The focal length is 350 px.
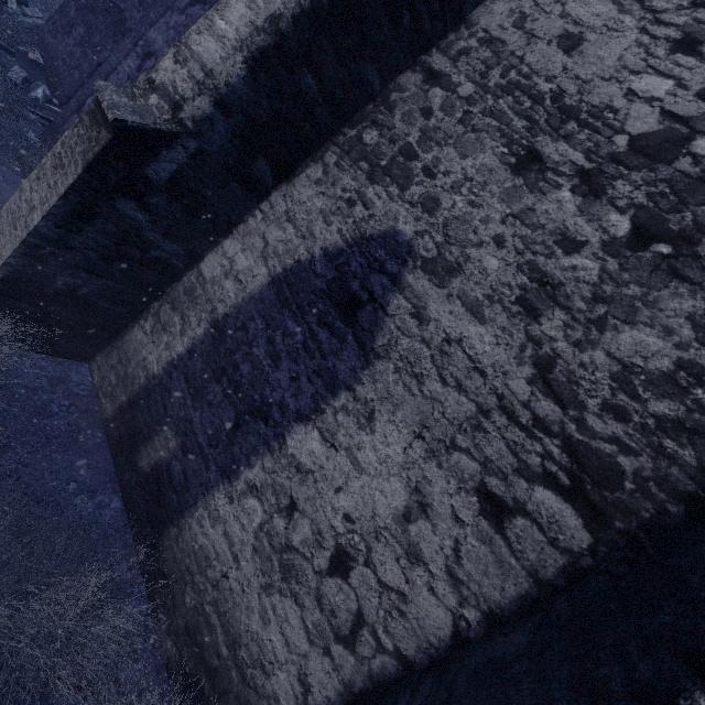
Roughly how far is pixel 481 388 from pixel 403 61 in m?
2.89

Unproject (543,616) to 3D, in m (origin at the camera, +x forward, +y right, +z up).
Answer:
(1.72, 0.93, -1.28)

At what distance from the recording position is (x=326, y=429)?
2578 mm

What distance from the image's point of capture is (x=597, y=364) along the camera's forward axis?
2031 mm

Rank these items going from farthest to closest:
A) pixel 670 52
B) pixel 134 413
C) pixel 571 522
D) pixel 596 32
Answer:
pixel 134 413, pixel 596 32, pixel 670 52, pixel 571 522

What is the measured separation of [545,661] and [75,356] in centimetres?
448

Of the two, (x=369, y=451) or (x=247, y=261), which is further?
(x=247, y=261)

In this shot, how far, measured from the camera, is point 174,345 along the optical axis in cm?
339

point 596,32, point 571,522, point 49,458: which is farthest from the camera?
point 49,458

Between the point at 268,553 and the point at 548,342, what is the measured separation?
7.78 feet

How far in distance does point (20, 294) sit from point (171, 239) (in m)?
1.26

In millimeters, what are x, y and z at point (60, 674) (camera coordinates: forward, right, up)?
(2033, -1687, -1858)

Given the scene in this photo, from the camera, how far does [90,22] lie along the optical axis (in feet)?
25.4

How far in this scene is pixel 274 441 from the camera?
2719 mm

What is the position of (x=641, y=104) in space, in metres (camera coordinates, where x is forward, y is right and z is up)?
(2.28, 1.87, 1.61)

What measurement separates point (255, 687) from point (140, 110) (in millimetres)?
4090

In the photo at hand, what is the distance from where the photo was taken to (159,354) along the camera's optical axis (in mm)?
3445

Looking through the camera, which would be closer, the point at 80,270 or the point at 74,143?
the point at 74,143

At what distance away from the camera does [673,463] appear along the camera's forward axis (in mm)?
1802

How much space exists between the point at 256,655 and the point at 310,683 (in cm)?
42

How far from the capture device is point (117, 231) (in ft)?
9.66

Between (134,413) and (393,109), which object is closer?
(393,109)

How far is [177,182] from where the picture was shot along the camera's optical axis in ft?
9.48
